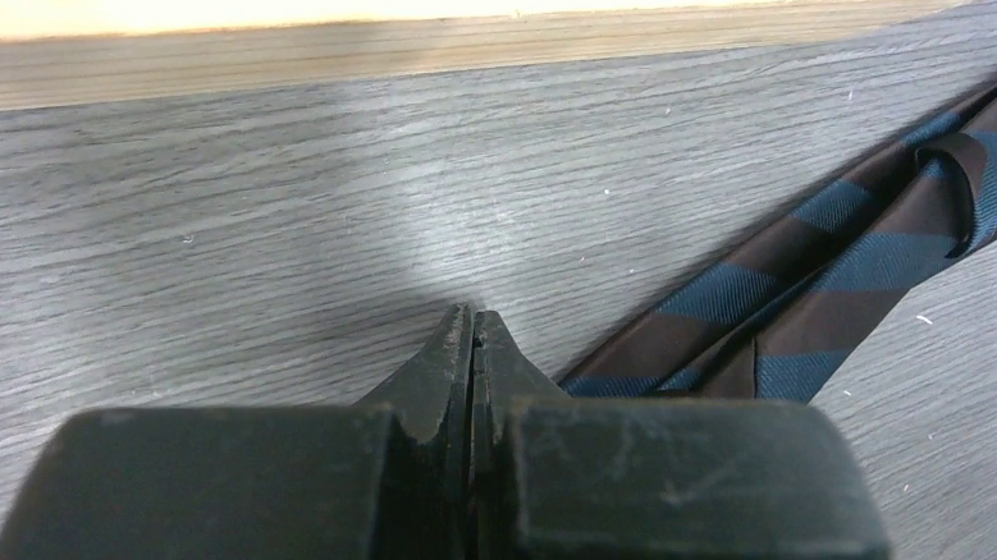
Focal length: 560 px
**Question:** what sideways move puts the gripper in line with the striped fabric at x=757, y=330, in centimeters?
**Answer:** Roughly 9.3 cm right.

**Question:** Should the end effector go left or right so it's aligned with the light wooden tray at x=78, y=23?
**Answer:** For the light wooden tray at x=78, y=23, it's left.

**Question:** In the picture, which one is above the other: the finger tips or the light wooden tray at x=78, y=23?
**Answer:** The light wooden tray at x=78, y=23 appears above the finger tips in the picture.

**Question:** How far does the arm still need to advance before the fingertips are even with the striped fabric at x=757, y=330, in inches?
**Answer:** 0.6 in more.

